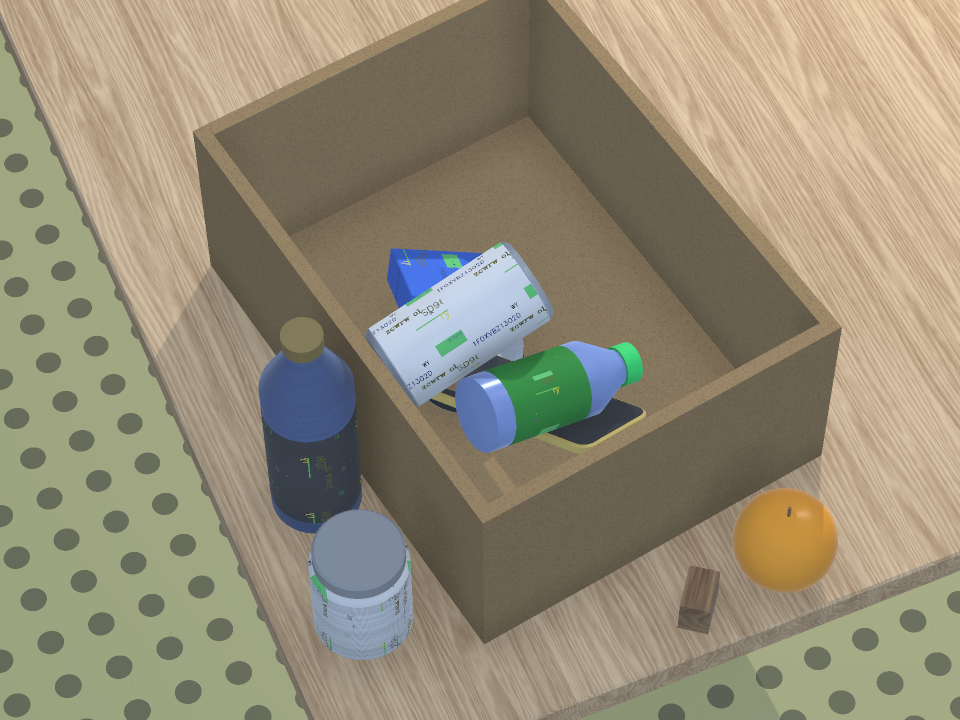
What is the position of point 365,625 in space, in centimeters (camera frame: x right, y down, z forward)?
(-8.1, 18.7, 218.9)

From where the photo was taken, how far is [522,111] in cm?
250.2

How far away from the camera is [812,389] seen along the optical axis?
2240 mm

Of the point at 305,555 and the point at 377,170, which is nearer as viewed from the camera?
the point at 305,555

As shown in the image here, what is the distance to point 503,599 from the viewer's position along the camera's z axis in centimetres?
220.8

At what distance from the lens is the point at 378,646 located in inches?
87.34

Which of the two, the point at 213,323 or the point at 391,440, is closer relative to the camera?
the point at 391,440

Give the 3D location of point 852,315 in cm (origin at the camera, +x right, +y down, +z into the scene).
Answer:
(28.8, -3.4, 240.4)

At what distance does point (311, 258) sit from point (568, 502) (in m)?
0.385

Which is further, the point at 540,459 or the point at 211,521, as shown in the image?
the point at 211,521

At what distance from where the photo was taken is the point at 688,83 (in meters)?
2.533

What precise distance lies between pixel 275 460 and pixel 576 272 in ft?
1.067

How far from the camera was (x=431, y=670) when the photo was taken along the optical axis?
7.327ft

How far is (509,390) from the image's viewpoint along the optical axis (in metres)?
2.170

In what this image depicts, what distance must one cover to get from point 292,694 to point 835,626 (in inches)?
21.55

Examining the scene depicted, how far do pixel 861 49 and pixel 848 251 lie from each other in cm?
20.6

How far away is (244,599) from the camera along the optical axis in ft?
10.291
